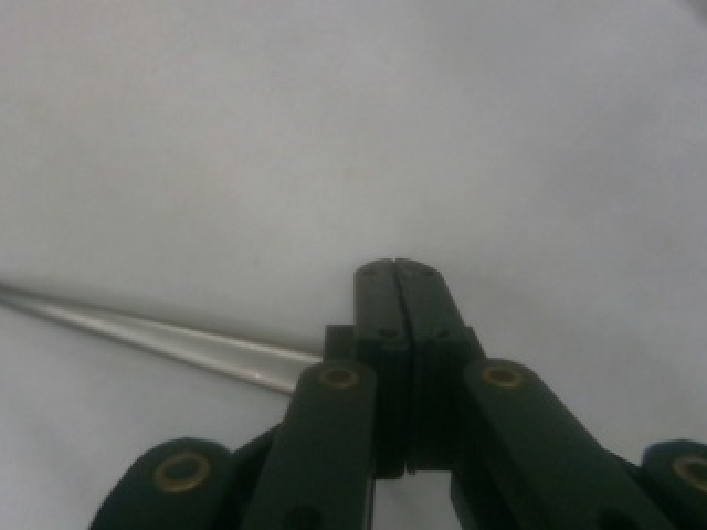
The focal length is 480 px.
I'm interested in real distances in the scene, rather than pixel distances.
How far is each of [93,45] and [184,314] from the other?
0.245ft

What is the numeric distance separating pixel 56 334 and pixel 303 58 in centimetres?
9.2

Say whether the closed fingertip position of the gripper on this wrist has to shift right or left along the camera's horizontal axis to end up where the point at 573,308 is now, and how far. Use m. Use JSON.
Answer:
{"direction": "right", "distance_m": 0.042}

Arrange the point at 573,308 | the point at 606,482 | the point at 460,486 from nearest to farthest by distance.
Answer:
1. the point at 606,482
2. the point at 460,486
3. the point at 573,308

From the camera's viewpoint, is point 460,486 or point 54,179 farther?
point 54,179

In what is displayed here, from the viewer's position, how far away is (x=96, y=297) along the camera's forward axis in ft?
0.384

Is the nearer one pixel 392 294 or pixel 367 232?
pixel 392 294

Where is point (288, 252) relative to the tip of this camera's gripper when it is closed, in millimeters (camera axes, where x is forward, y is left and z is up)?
(2, 24, 9)

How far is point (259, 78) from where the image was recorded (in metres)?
0.119

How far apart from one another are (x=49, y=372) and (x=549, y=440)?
0.376ft

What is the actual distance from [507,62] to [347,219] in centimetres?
5.4

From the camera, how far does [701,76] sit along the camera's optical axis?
0.112 meters

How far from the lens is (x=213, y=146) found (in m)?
0.119

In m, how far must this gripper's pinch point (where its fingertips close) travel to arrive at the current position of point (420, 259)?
0.011

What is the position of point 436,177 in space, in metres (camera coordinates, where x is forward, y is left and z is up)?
(0.114, -0.020, 0.021)

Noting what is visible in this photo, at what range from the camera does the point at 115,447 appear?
11.4cm

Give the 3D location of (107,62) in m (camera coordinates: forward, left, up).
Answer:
(0.123, 0.064, 0.052)

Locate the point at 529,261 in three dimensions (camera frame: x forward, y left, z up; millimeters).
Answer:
(111, -41, 1)

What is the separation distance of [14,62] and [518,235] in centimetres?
13.6

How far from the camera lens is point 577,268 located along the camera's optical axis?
0.362 ft

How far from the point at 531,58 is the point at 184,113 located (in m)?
0.086

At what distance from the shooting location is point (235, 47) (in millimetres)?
121

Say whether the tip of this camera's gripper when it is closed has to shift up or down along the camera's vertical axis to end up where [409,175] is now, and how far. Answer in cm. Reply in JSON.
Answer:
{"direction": "up", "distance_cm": 2.8}

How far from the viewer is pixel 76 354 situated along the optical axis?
116 mm

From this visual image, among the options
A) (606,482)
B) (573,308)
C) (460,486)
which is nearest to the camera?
(606,482)

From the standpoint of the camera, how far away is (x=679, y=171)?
11.0cm
